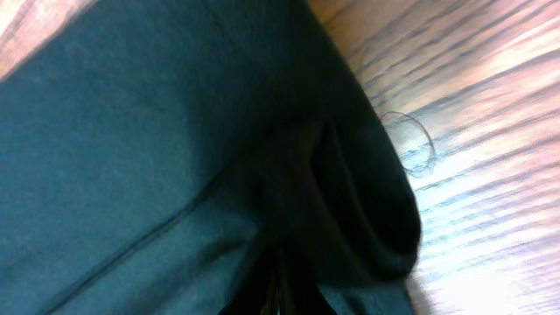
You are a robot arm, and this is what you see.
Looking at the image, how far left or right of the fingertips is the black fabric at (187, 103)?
About 1.1in left, I think.
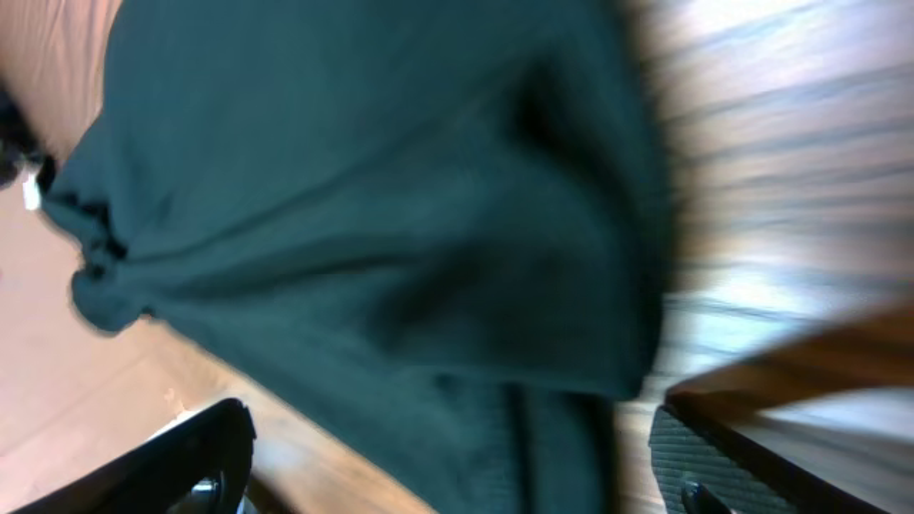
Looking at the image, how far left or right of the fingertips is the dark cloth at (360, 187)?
About 1.0in left, I think.
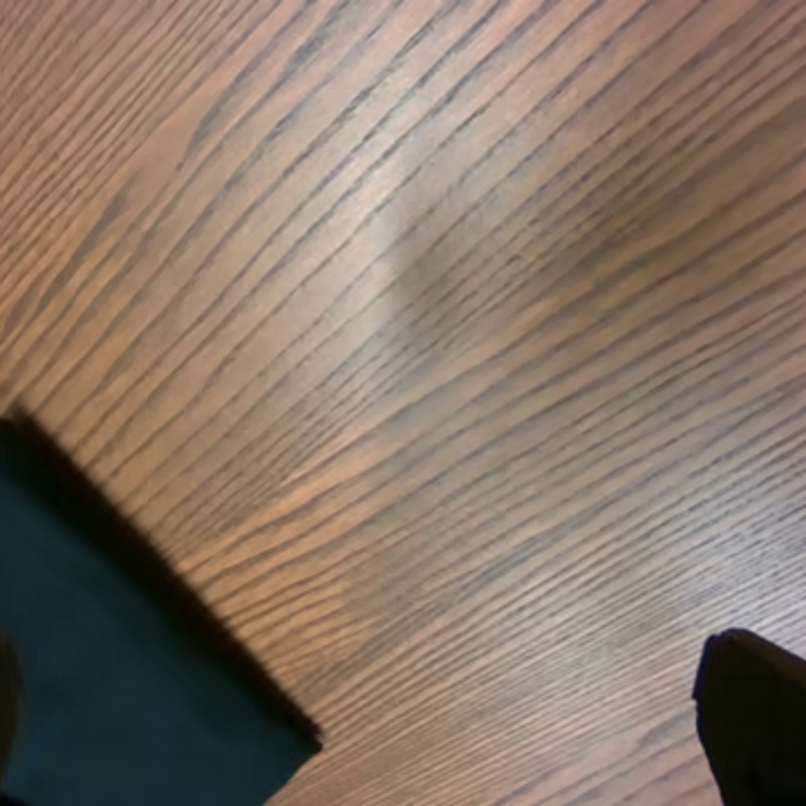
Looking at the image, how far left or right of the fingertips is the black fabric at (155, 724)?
About 3.4in left, I think.
